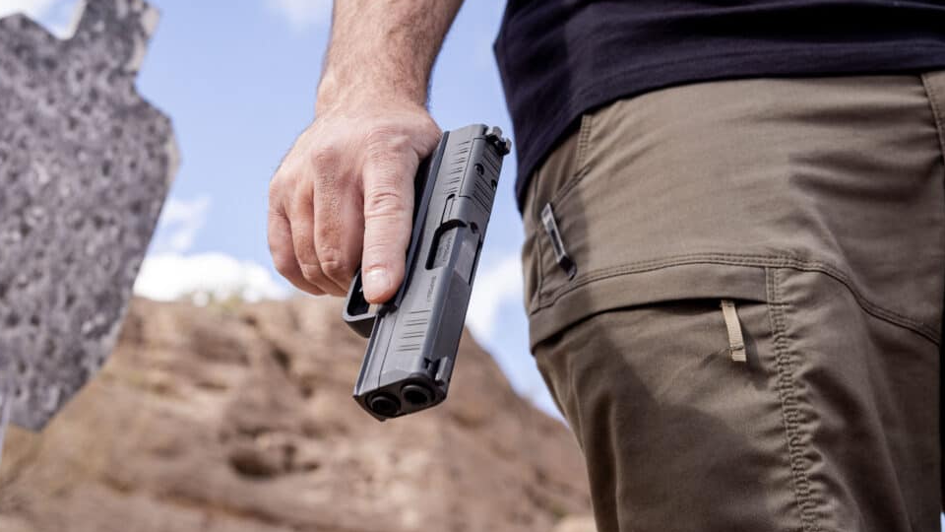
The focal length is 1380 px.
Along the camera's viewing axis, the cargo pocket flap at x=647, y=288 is 72cm out.
